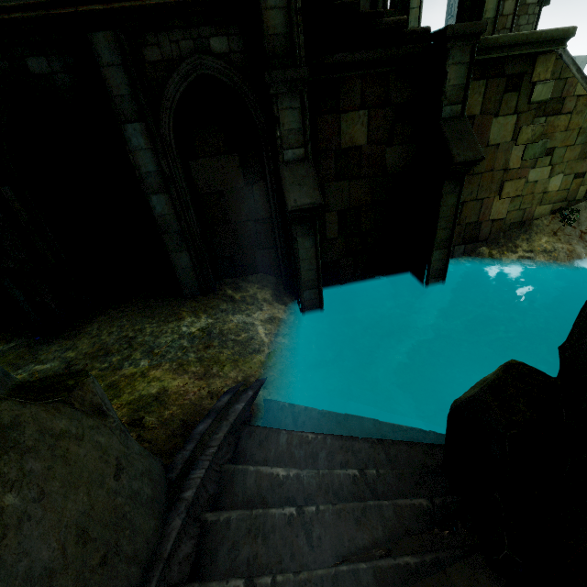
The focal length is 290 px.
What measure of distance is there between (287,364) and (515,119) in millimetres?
7826

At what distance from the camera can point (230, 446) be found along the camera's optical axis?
4188 millimetres

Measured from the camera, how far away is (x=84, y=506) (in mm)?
2121

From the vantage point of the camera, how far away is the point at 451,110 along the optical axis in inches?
238

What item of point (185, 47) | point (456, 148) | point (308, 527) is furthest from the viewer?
point (456, 148)

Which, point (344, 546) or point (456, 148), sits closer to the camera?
point (344, 546)

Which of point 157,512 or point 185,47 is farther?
point 185,47

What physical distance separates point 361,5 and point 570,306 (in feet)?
28.9

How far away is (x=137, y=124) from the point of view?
529 cm

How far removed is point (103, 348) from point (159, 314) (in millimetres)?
1296

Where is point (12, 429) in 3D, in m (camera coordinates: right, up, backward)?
(-1.89, -0.91, -1.97)

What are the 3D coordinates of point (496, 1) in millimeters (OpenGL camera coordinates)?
(5170, 7434, -7469)

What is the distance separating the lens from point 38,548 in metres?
1.72

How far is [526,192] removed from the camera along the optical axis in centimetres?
802

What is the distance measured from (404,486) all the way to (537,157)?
863 cm

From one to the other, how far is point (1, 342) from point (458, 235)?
1154cm

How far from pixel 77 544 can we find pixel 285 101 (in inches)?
248

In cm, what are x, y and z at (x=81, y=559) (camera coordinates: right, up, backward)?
(-139, -174, -192)

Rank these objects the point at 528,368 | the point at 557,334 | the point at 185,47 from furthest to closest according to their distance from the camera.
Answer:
the point at 557,334, the point at 185,47, the point at 528,368

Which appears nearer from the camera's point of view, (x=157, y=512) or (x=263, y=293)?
(x=157, y=512)

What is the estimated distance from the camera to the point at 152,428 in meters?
4.30

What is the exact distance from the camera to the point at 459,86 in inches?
230

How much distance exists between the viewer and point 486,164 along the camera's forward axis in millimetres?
7418
